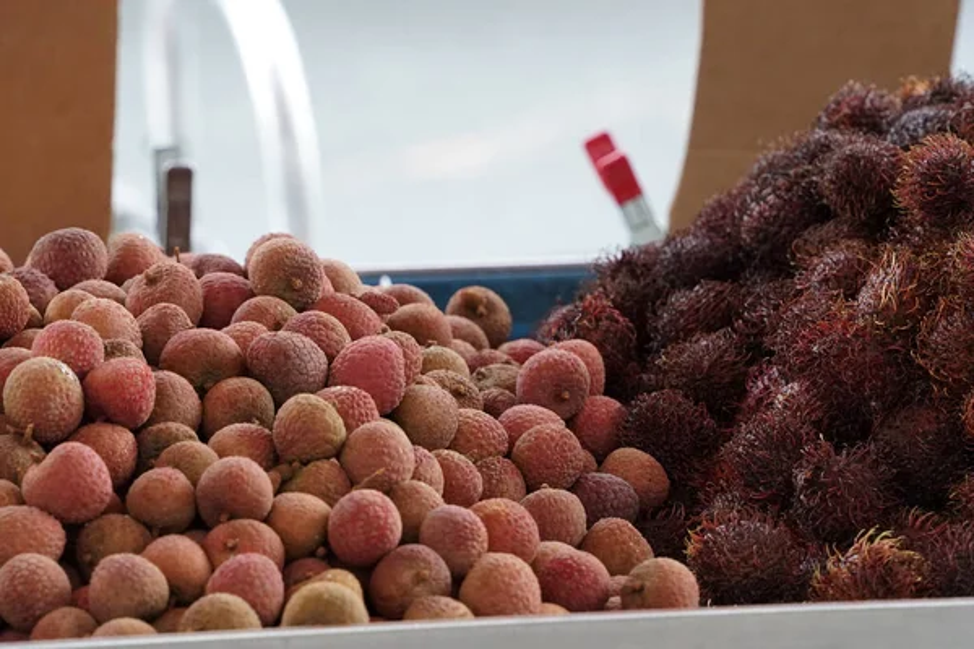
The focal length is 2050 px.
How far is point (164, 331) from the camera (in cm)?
92.4
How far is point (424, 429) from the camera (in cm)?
89.8
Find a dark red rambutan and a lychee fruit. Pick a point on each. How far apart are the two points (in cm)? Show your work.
Dark red rambutan: pixel (747, 560), depth ≈ 85.9 cm
Lychee fruit: pixel (68, 484), depth ≈ 80.6 cm
Gap in the image plane ≈ 27.6 cm
Depth gap = 85.9 - 80.6 = 5.3 cm
Distance = sqrt(gap in the image plane^2 + depth gap^2) = sqrt(27.6^2 + 5.3^2) = 28.1 cm
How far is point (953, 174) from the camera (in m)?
0.945
